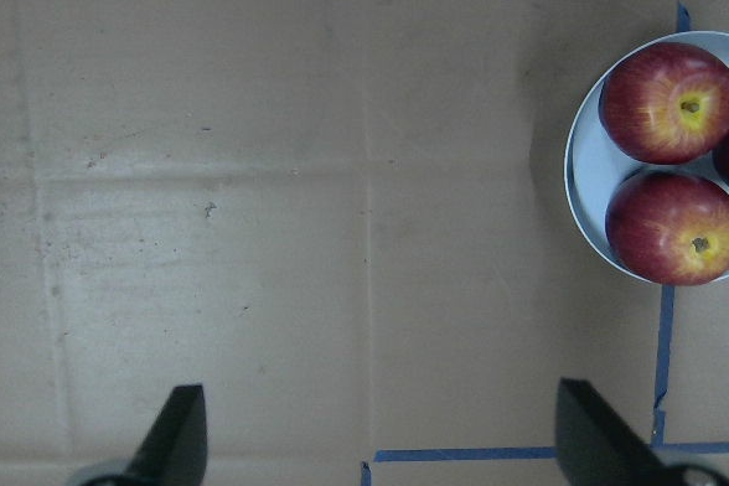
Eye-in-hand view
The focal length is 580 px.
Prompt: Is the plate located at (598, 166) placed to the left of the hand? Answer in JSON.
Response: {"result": false}

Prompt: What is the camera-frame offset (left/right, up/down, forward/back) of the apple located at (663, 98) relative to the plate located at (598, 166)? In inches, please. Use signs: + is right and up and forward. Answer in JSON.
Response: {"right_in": 0.4, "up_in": 1.5, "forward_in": -2.6}

